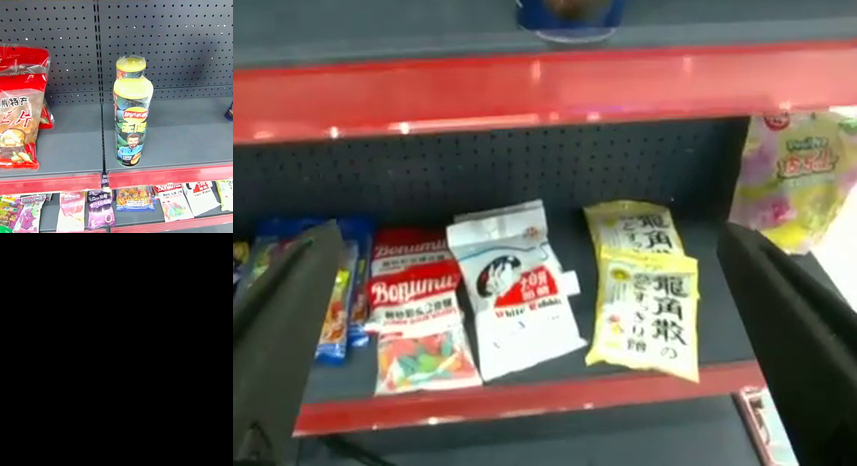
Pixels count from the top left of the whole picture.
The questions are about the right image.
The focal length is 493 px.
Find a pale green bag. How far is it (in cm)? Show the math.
Pixel: (799, 172)
Opposite edges: (745, 146), (847, 195)
Size in the image = √((847 - 745)² + (195 - 146)²) = 113 px
Actual size ≈ 16.3 cm
Distance = focal length · actual size / size in the image = 493 · 16.3 / 113 = 71.1 cm
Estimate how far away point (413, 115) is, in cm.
28.4
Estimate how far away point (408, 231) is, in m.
0.76
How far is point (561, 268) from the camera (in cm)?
70.7
